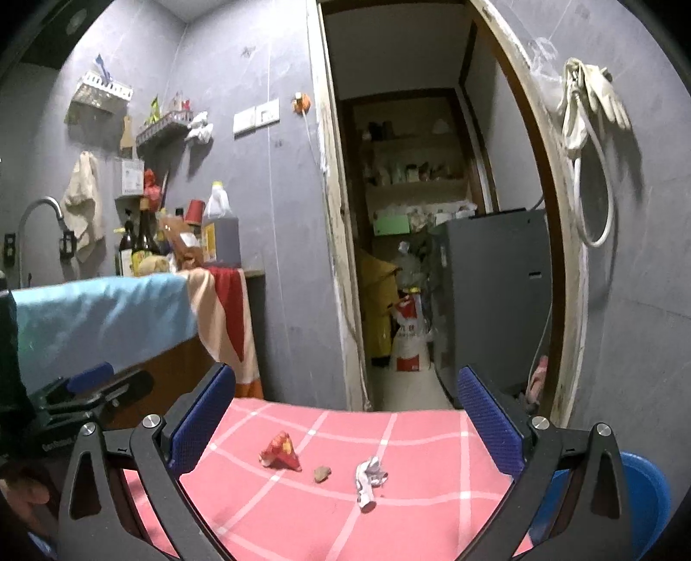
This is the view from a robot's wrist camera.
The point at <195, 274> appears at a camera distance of 46.9 centimeters.
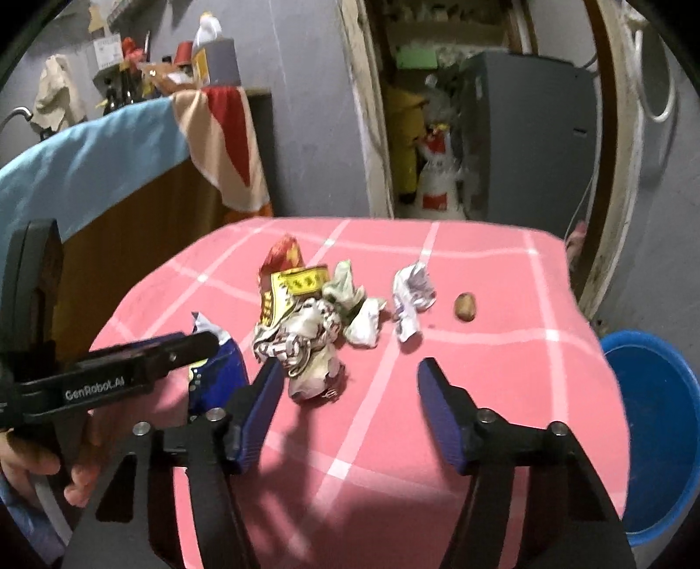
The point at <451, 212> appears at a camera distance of 140.0 centimeters.
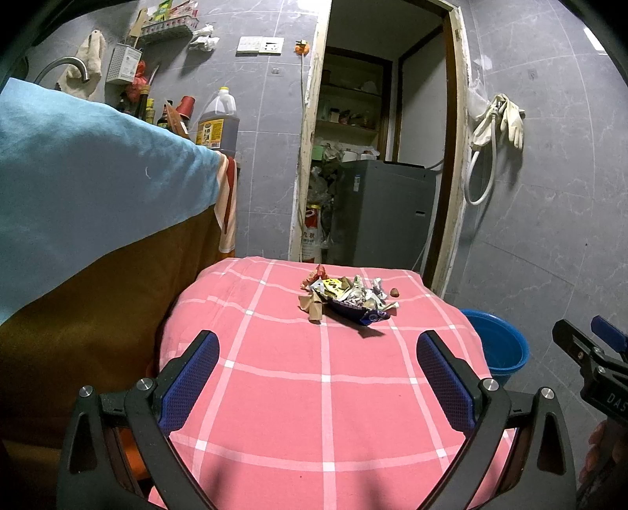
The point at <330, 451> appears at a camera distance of 16.1 centimeters.
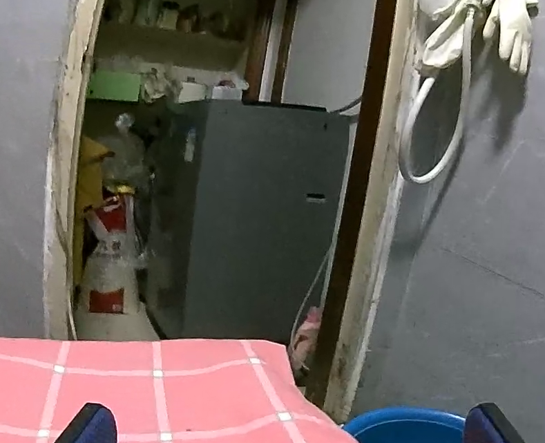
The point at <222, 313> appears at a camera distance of 128.4 centimeters.
